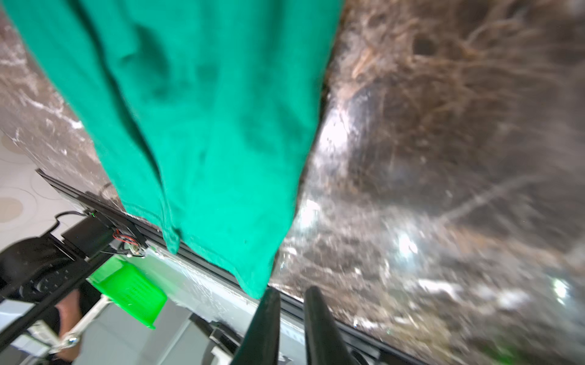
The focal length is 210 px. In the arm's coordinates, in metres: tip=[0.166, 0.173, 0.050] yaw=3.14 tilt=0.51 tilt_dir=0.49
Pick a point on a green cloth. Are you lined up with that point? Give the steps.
Green cloth: pixel (189, 84)
Spot straight below the gripper: (326, 223)
Error right in the picture ≈ -0.068 m
Error up in the picture ≈ 0.072 m
Picture right, in the arm's axes = (cos(yaw), sin(yaw)) = (cos(3.14), sin(3.14)) = (-1.000, 0.002)
Picture up, in the arm's axes = (-sin(yaw), cos(yaw)) = (-0.002, -1.000)
Move = error right · picture right + error up · picture up = -0.068 · (-1.000, 0.002) + 0.072 · (-0.002, -1.000) = (0.068, -0.072) m
Target = tip + move = (0.166, 0.173) + (0.068, -0.072) = (0.234, 0.101) m
Distance to move = √(0.068² + (-0.072)²) = 0.099 m
Lined up (within 0.02 m)? 0.099 ≥ 0.02, so no
